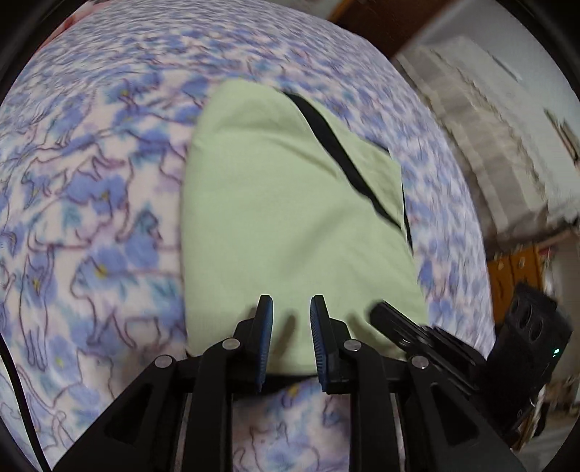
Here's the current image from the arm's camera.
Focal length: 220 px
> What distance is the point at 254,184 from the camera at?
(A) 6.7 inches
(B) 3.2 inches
A
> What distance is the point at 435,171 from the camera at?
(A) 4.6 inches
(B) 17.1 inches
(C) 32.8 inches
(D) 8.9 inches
B
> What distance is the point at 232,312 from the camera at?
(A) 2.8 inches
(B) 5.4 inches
B
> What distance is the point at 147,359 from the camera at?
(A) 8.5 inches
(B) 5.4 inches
B
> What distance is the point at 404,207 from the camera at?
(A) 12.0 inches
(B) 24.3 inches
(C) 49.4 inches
A
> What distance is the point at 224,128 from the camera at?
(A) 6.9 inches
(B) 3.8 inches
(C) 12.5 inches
A
